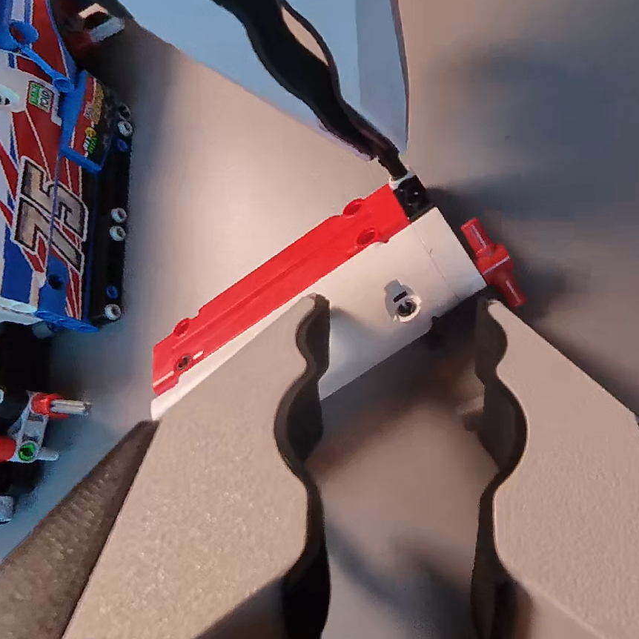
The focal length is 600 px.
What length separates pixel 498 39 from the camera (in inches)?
7.02

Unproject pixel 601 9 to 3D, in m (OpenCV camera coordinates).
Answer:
(0.080, -0.086, 0.162)

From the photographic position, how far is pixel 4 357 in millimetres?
230

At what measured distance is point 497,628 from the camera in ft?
0.238

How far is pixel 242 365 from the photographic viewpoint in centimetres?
11.0

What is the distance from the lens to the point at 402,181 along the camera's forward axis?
16.7 cm

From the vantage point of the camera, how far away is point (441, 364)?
156 millimetres

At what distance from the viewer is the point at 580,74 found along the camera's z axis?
160 millimetres

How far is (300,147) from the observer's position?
210 mm

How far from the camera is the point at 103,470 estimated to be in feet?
0.291
